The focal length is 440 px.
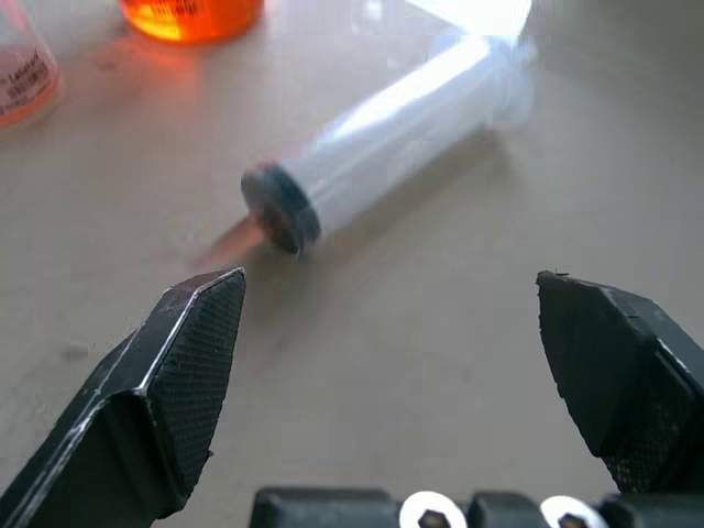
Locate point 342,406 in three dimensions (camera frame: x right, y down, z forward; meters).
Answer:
(-0.001, 0.045, 0.137)

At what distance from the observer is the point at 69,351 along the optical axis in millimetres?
144

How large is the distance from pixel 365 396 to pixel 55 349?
0.344 ft

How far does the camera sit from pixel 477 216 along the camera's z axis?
0.181 meters

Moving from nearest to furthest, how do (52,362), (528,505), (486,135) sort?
(528,505)
(52,362)
(486,135)

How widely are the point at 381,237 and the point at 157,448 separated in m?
0.126

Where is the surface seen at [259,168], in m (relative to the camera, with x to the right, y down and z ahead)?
(-0.031, -0.034, 0.156)

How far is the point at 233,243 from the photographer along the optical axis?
16.8 cm

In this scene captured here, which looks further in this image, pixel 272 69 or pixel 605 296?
pixel 272 69

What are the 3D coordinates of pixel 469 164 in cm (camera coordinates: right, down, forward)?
(5.5, -4.5, 19.6)

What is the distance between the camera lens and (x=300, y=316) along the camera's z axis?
0.155 metres

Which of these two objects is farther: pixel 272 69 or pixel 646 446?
pixel 272 69

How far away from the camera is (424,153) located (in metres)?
0.181

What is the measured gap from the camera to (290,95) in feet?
0.712

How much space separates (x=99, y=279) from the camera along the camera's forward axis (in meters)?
0.158

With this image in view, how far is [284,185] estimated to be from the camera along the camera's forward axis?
15.1 cm

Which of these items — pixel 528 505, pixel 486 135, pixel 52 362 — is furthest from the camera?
pixel 486 135

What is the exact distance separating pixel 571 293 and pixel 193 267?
0.419 feet

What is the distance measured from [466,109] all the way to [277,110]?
8.9 centimetres

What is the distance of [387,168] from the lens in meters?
0.171

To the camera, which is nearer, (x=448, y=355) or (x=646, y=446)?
(x=646, y=446)

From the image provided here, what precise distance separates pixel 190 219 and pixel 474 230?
11.5cm
